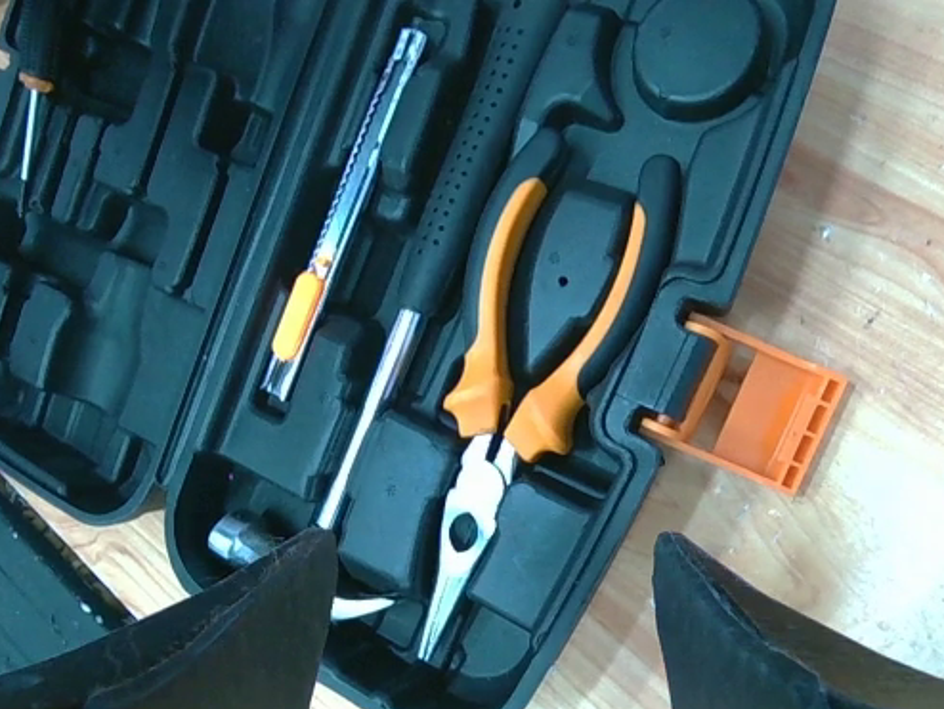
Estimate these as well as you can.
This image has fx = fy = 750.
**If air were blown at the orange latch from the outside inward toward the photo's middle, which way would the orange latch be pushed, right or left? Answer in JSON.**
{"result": "left"}

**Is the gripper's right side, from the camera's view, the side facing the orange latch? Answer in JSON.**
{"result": "yes"}

